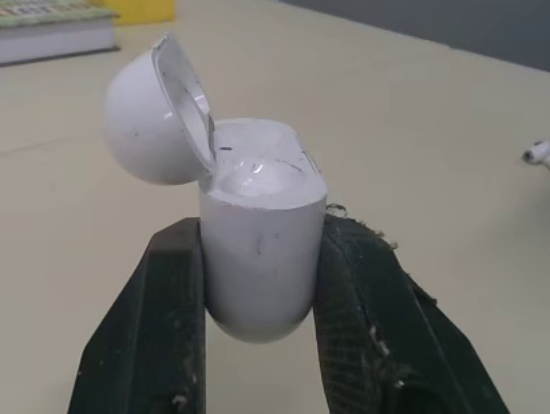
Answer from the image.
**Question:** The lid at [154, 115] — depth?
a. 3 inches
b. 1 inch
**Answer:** a

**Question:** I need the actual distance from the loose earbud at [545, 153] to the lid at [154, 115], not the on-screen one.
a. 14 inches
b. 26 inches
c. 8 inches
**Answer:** a

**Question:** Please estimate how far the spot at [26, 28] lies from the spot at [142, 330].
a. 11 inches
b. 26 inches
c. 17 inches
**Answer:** c

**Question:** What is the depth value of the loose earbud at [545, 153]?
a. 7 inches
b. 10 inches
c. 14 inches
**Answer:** c

